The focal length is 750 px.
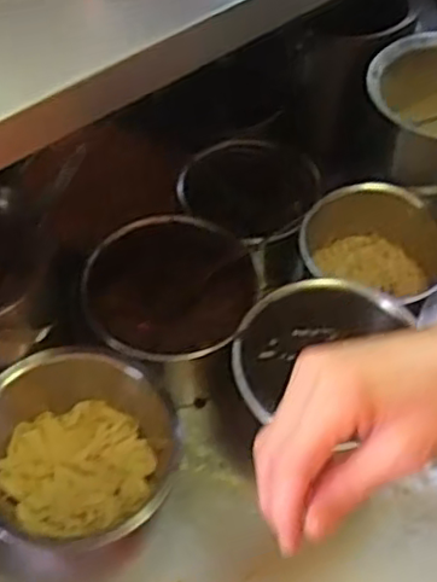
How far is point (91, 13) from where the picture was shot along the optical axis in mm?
440

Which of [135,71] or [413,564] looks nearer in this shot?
[135,71]

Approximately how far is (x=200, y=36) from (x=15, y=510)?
0.40m

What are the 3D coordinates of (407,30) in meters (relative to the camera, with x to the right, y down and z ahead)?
(0.186, -0.259, 0.789)

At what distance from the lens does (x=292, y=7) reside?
0.47 m

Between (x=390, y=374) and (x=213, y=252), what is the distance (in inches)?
14.02

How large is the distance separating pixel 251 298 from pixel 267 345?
1.79 inches

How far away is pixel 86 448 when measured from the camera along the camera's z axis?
63.7cm

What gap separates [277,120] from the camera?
79.1 cm

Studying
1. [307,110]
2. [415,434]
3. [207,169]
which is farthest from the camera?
[307,110]

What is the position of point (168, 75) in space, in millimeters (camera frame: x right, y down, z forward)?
(-29, -123, 436)

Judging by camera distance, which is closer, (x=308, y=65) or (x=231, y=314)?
(x=231, y=314)

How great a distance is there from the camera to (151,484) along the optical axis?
0.63 meters

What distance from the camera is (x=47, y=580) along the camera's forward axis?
60.1cm

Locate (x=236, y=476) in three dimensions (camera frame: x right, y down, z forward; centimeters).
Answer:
(1.5, 16.5, 66.6)

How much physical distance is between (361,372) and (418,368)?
0.094 feet

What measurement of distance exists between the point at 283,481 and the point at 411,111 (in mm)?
552

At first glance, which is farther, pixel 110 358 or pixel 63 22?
pixel 110 358

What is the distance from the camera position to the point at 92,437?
64.3 centimetres

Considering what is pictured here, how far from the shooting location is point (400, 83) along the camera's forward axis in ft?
2.65

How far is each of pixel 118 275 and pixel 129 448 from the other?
0.506 feet

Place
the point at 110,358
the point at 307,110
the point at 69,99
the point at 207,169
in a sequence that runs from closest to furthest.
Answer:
the point at 69,99
the point at 110,358
the point at 207,169
the point at 307,110

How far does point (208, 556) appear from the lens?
0.63 meters
